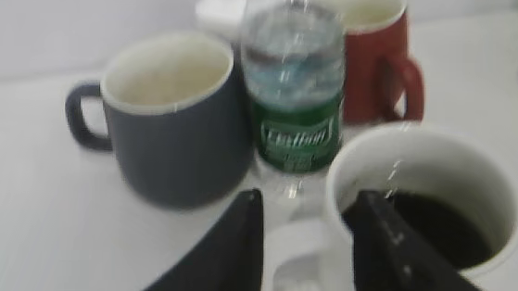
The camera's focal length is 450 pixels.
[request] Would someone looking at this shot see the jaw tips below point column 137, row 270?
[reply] No.
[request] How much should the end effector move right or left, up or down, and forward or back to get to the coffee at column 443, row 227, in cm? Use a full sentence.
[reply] In the tool frame, the coffee at column 443, row 227 is offset from the fingertips by 6.9 centimetres right, 6.5 centimetres down and 8.5 centimetres forward.
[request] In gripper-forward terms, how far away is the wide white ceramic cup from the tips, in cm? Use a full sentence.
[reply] Looking down the gripper's axis, the fingertips are behind the wide white ceramic cup by 10.6 centimetres.
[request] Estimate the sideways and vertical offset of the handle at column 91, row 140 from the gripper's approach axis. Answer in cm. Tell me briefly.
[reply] The gripper should go 14.4 centimetres left and 6.5 centimetres down.
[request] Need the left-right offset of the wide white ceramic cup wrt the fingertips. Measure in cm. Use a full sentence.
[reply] Centering the tool tip on the wide white ceramic cup calls for a sideways translation of 5.6 centimetres right.
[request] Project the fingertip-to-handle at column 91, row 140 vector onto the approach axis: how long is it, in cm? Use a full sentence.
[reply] Along where the gripper points, the separation between its tips and the handle at column 91, row 140 is 18.1 centimetres.
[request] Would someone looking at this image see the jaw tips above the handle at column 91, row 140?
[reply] No.
